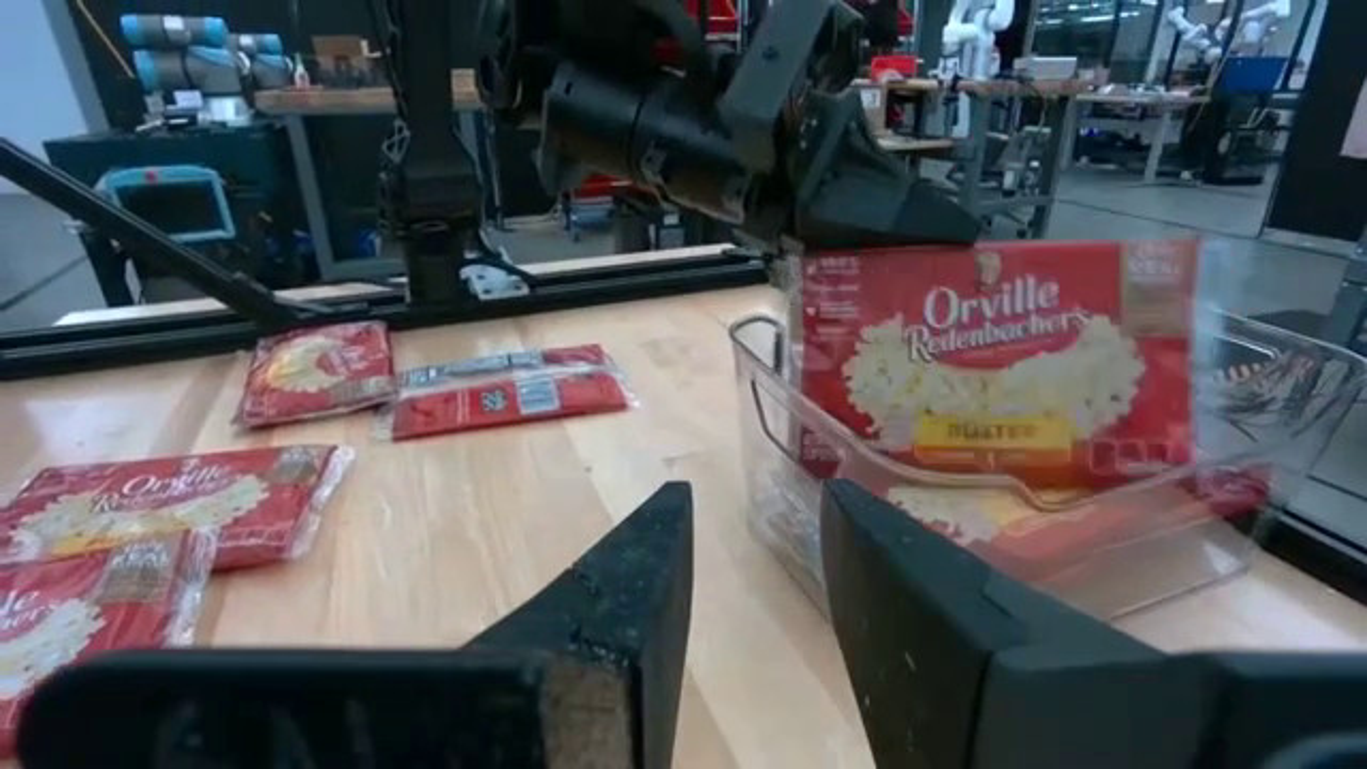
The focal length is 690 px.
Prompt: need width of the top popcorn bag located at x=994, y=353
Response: To fit around the top popcorn bag located at x=994, y=353, the fingers should spread 9.5 centimetres.

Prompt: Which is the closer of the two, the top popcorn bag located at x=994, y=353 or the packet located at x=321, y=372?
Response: Depth-wise, of the top popcorn bag located at x=994, y=353 and the packet located at x=321, y=372, the nearer is the top popcorn bag.

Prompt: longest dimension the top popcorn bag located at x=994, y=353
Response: The span of the top popcorn bag located at x=994, y=353 along its longest direction is 16.4 centimetres.

